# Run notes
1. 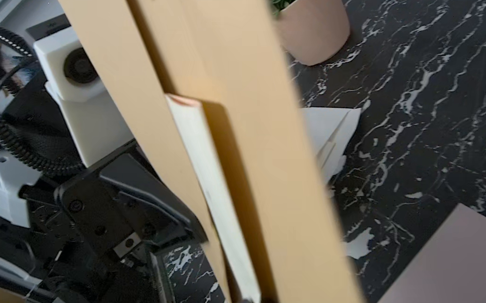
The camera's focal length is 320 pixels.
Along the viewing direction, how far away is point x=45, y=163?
25.1 centimeters
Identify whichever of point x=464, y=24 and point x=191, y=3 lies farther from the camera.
point x=464, y=24
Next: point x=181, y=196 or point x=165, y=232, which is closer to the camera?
point x=181, y=196
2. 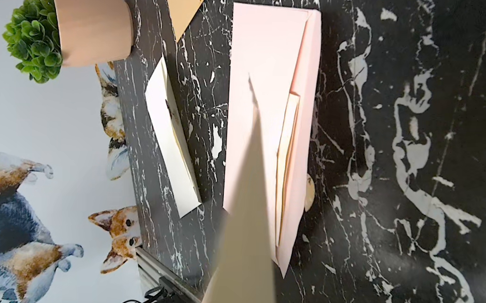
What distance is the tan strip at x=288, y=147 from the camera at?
27.0 centimeters
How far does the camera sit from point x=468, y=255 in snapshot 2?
16.5 centimeters
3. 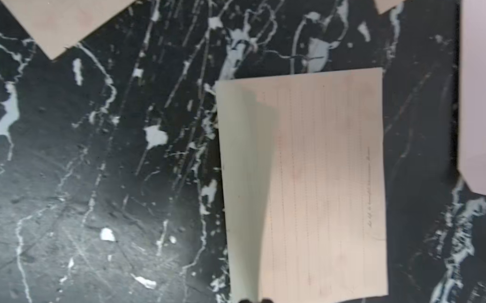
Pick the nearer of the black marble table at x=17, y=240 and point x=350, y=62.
the black marble table at x=17, y=240
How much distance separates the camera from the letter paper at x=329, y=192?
19.5 centimeters
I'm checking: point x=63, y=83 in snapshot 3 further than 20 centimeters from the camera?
no
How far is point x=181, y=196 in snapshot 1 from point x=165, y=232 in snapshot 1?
5.1 centimeters
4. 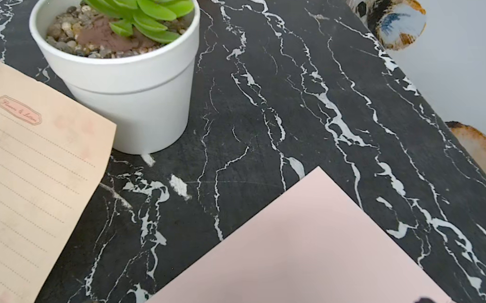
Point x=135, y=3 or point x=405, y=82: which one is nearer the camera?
point x=135, y=3
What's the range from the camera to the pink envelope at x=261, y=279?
18.5 centimeters
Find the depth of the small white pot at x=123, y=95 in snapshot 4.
17.3 centimeters
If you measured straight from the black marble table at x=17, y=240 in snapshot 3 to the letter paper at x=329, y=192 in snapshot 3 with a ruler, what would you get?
16.3 centimeters
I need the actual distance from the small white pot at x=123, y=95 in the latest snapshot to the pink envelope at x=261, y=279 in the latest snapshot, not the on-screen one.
12.3 centimeters
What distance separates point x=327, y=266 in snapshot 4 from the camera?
19.1 centimeters
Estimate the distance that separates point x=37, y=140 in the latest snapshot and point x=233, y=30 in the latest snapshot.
21.3 centimeters
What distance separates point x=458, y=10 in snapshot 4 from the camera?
30.6 centimeters
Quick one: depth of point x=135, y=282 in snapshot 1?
48.3 centimeters
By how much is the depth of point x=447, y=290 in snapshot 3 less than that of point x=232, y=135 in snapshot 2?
10.6 centimeters
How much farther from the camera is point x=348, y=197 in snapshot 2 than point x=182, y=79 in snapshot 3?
6.8 centimeters
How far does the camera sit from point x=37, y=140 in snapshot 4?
18.6 centimeters
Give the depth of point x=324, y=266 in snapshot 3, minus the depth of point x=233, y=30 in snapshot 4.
-12.9 centimeters
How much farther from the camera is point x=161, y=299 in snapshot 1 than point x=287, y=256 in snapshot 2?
17.6 centimeters
